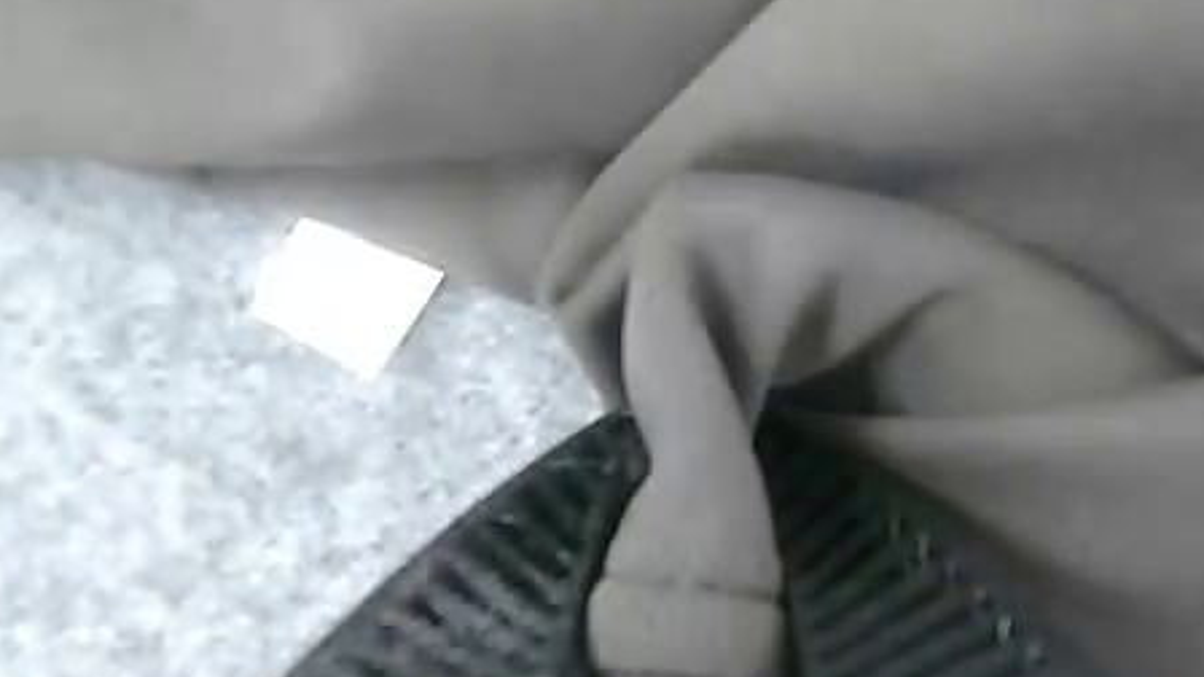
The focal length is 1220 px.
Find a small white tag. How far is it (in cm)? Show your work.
Pixel: (345, 296)
Edges: (273, 252), (409, 329)
Span in pixels = sqrt((409 - 273)**2 + (329 - 252)**2) = 156 px
True span ~ 1.5 cm
Distance from the camera = focal length * true span / span in pixels = 1220 * 1.5 / 156 = 11.7 cm
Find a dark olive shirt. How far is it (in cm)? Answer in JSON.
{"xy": [1060, 41], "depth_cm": 13.1}
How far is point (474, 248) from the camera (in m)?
0.138
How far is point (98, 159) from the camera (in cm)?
13.2
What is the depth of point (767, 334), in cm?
13.2
